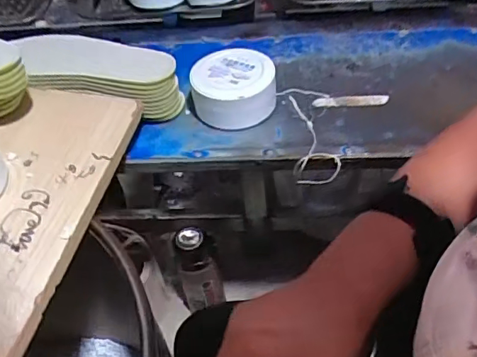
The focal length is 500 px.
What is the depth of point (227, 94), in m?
0.60
